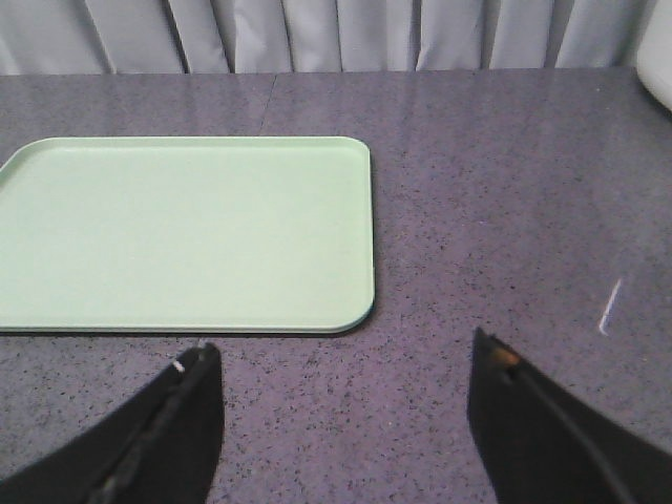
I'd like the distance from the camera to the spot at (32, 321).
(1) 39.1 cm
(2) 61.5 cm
1
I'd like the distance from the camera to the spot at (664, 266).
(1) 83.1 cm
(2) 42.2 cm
2
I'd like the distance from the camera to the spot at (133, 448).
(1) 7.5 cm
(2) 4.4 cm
1
